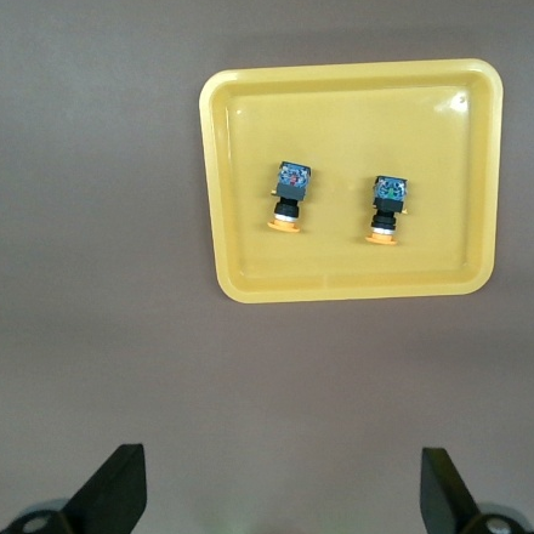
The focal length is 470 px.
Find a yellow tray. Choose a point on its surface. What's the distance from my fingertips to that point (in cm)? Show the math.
Where the fingertips would meet: pixel (287, 458), depth ≈ 16.4 cm
Yellow tray: pixel (352, 72), depth ≈ 50.9 cm
Forward = object depth - fingertip depth = 50.9 - 16.4 = 34.5 cm
Right of the fingertips ≈ 4.8 cm
Down from the fingertips ≈ -29.3 cm
Distance = √(forward² + right² + down²) = √(34.5² + 4.8² + (-29.3)²) = 45.5 cm
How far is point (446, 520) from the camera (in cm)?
12.0
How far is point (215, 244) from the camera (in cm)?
56.1
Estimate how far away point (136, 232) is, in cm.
58.0
